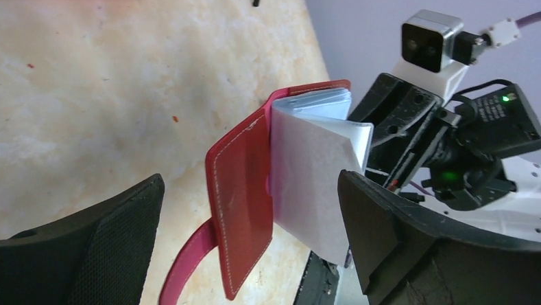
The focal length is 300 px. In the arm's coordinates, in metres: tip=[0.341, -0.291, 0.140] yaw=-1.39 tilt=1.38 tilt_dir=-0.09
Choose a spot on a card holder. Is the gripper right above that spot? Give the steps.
Card holder: at (236, 229)
Where the gripper would land: (232, 182)
Error right in the image ≈ 0.017 m
Error up in the image ≈ -0.022 m
Image right, in the arm's axes = (cos(yaw), sin(yaw)) = (cos(-1.39), sin(-1.39)) = (0.180, -0.984)
Image up, in the arm's axes = (-sin(yaw), cos(yaw)) = (0.984, 0.180)
Move = error right · image right + error up · image up = 0.017 · (0.180, -0.984) + (-0.022) · (0.984, 0.180) = (-0.019, -0.021) m
New position = tip + move = (0.341, -0.291) + (-0.019, -0.021) = (0.322, -0.312) m
Distance to move = √((-0.019)² + (-0.021)²) = 0.028 m
Lined up (within 0.02 m)? 0.028 ≥ 0.02, so no
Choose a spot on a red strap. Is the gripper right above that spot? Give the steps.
Red strap: at (202, 242)
Where the gripper would land: (232, 182)
Error right in the image ≈ -0.002 m
Error up in the image ≈ -0.030 m
Image right, in the arm's axes = (cos(yaw), sin(yaw)) = (cos(-1.39), sin(-1.39)) = (0.180, -0.984)
Image up, in the arm's axes = (-sin(yaw), cos(yaw)) = (0.984, 0.180)
Move = error right · image right + error up · image up = -0.002 · (0.180, -0.984) + (-0.030) · (0.984, 0.180) = (-0.030, -0.003) m
New position = tip + move = (0.341, -0.291) + (-0.030, -0.003) = (0.311, -0.294) m
Distance to move = √((-0.030)² + (-0.003)²) = 0.030 m
Lined up (within 0.02 m)? 0.030 ≥ 0.02, so no
